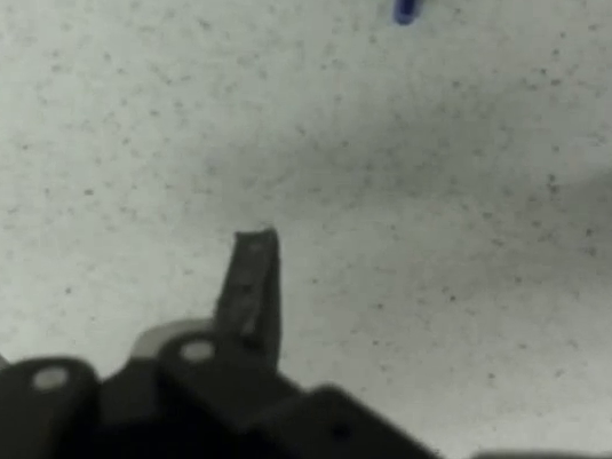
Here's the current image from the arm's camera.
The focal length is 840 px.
Range to the point at (x=609, y=164)?

Estimated at 21 centimetres.

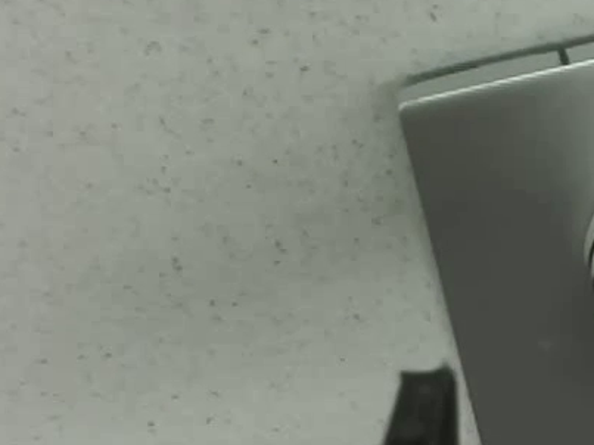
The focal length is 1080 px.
Range to the point at (x=460, y=335)?

Estimated at 38 centimetres.

